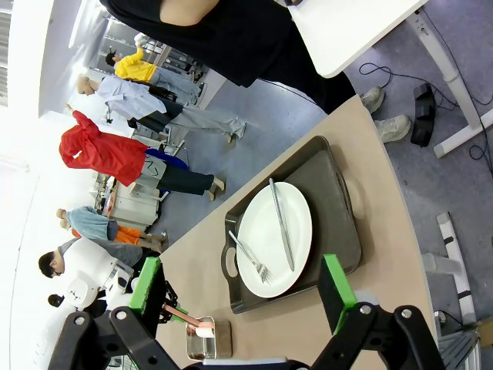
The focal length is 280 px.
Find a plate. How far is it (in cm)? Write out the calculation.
Pixel: (259, 233)
Endpoints: (270, 296), (278, 183)
Size in pixels = sqrt((278 - 270)^2 + (296 - 183)^2) = 113 px
True size: about 25.3 cm
Depth = focal length * true size / size in pixels = 280 * 25.3 / 113 = 62.7 cm
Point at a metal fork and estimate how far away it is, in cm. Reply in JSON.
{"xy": [263, 271], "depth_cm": 61.4}
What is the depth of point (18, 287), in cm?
332.7
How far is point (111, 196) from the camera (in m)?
4.236
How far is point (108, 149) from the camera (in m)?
2.310
